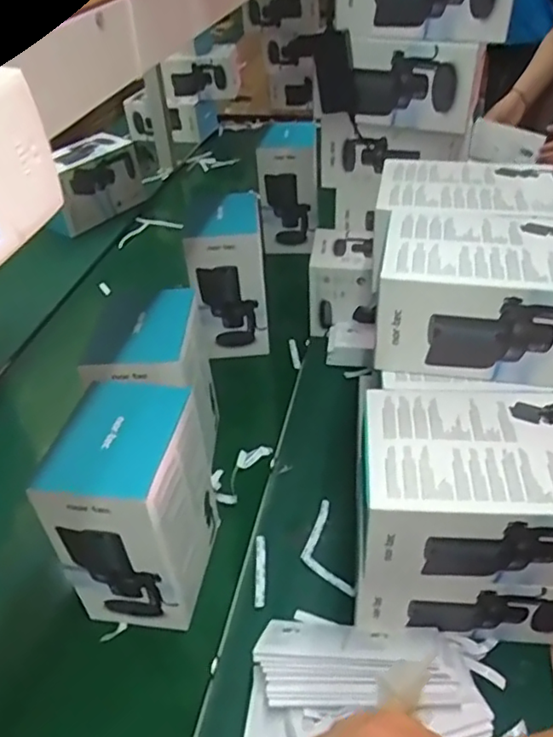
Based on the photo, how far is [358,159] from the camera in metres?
0.930

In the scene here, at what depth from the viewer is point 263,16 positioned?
168.4 centimetres

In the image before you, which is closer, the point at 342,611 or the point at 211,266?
the point at 342,611

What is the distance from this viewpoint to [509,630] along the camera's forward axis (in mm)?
632

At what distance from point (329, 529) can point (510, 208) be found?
0.440m

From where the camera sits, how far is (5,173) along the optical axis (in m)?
0.200

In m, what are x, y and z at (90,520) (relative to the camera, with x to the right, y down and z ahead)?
(-0.172, 0.141, 0.571)

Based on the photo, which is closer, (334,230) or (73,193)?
(334,230)

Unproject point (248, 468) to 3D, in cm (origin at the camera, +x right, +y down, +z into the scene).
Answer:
(-3.8, 14.0, 85.0)

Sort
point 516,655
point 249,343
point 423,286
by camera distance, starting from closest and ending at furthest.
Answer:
point 423,286 → point 516,655 → point 249,343

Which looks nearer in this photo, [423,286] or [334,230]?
[423,286]

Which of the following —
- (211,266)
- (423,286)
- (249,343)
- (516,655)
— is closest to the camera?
(423,286)

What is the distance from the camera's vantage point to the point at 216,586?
761mm

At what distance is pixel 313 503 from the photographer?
782mm

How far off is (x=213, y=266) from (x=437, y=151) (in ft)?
1.234

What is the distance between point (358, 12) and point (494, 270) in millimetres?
441

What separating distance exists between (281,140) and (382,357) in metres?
0.716

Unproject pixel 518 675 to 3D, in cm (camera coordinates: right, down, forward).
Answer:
(25.2, 31.8, 61.1)

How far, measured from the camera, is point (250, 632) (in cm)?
66.8

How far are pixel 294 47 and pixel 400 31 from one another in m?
1.090

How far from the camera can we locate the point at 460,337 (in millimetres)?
585

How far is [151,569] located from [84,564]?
7.1 cm

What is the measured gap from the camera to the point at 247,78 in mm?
2039
